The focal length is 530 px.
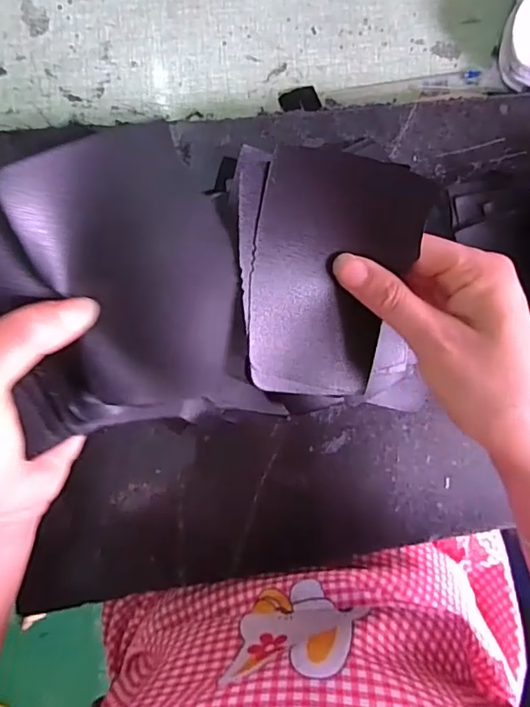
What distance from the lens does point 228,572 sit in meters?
0.37

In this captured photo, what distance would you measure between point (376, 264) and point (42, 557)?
27.1 cm

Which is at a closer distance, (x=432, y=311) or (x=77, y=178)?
(x=77, y=178)

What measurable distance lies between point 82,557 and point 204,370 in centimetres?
18.1

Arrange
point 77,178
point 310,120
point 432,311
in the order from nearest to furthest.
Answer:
1. point 77,178
2. point 432,311
3. point 310,120

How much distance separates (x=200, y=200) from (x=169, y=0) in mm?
232

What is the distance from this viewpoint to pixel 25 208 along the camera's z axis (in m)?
0.20

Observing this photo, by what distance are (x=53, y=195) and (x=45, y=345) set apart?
57mm

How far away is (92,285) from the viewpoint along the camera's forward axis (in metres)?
0.22

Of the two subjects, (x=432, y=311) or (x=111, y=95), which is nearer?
(x=432, y=311)

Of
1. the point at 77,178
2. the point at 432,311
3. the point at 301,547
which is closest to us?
the point at 77,178

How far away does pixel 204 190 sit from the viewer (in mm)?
212

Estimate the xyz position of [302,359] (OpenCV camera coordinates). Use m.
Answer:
(0.018, 0.001, 0.248)

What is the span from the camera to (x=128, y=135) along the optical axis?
0.20 metres

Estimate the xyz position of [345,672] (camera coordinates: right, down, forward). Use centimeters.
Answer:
(3.5, 13.3, 25.1)

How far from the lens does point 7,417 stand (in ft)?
0.69

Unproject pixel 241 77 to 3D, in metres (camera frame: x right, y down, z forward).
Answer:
(-0.017, -0.198, 0.352)

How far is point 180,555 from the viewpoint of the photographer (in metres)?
0.36

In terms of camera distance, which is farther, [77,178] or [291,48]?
[291,48]

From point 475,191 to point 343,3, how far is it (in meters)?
0.17

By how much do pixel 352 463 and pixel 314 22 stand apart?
1.030ft

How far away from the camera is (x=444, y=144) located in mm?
342

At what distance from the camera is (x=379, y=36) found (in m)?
0.35
